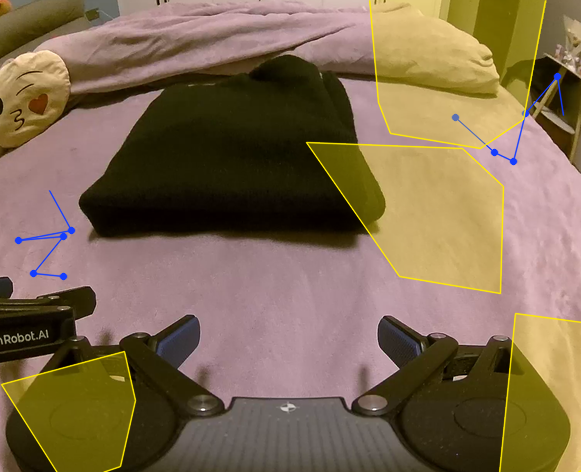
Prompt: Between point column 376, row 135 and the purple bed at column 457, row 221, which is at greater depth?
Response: point column 376, row 135

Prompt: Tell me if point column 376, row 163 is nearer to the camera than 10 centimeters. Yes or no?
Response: no

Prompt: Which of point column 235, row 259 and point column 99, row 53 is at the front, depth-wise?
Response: point column 235, row 259

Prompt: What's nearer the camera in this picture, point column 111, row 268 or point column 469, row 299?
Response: point column 469, row 299

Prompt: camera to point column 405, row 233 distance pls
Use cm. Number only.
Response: 23.5

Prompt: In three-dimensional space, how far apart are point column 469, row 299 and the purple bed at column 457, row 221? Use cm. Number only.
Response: 8.7

